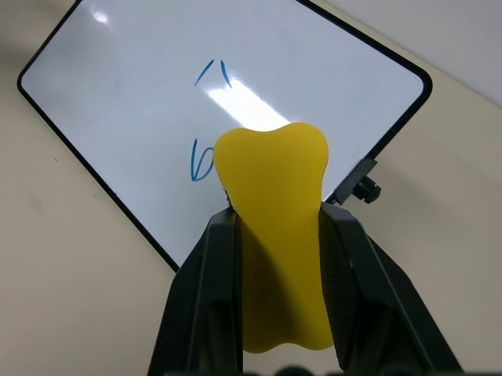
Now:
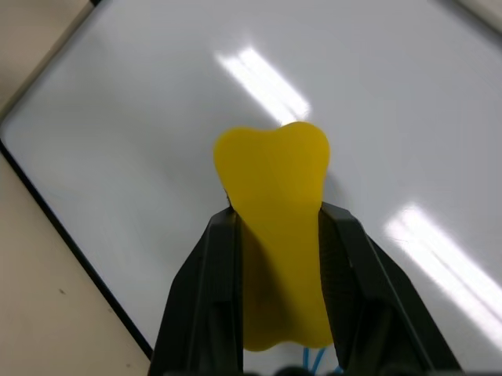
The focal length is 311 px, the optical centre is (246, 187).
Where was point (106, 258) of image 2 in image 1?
[89, 152]
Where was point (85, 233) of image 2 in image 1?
[77, 140]
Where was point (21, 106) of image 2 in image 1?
[42, 74]
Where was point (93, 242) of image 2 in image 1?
[82, 144]
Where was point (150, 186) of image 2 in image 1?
[116, 105]
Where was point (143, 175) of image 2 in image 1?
[111, 101]
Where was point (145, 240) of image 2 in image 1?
[112, 136]
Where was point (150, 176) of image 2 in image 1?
[115, 101]
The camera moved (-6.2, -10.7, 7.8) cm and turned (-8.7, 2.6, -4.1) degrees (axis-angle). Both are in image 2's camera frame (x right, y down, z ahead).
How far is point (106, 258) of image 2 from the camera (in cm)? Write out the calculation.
Same point in image 1: (89, 152)
Lens distortion: small
Corrected for the turn = (89, 152) rotated by (8.7, -2.6, 4.1) degrees = (70, 89)
Disparity in y = 89 - 258 = -169 px
Pixels from centre = 89 - 187 = -98 px
Depth = (focal length * move down - pixels from centre * move ahead) / disparity = (311 * (-10.7) - (-98) * 7.8) / (-169) = (-3327.7 - (-764.4)) / (-169) = -2563.3 / (-169) = 15.2 cm
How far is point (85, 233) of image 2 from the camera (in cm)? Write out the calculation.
Same point in image 1: (77, 140)
Lens distortion: small
Corrected for the turn = (77, 140) rotated by (8.7, -2.6, 4.1) degrees = (57, 75)
Disparity in y = 75 - 233 = -158 px
Pixels from centre = 75 - 187 = -112 px
Depth = (focal length * move down - pixels from centre * move ahead) / disparity = (311 * (-10.7) - (-112) * 7.8) / (-158) = (-3327.7 - (-873.6)) / (-158) = -2454.1 / (-158) = 15.5 cm
